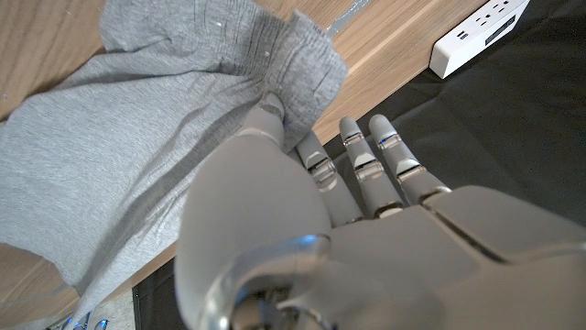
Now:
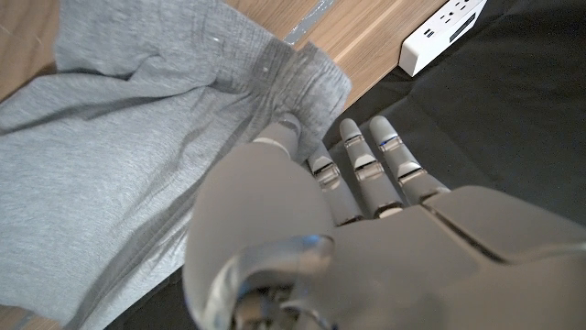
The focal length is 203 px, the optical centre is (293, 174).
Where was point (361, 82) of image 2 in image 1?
[388, 82]
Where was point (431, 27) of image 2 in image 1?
[465, 29]
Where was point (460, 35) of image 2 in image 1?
[497, 38]
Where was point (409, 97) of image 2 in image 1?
[438, 99]
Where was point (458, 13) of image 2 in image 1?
[495, 15]
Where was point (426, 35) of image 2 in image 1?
[459, 37]
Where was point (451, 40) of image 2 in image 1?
[487, 43]
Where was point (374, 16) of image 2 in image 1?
[405, 17]
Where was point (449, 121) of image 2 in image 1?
[478, 124]
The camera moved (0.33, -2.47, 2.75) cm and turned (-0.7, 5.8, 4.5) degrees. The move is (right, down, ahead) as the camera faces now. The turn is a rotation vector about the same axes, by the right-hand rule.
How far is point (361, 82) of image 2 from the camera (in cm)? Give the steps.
Same point in image 1: (388, 82)
Lens distortion: small, but non-square pixels can throw off triangulation
Depth by eye ≈ 45.3 cm
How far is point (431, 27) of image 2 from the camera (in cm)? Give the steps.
Same point in image 1: (465, 29)
Lens distortion: small, but non-square pixels can throw off triangulation
Depth by eye ≈ 39.9 cm
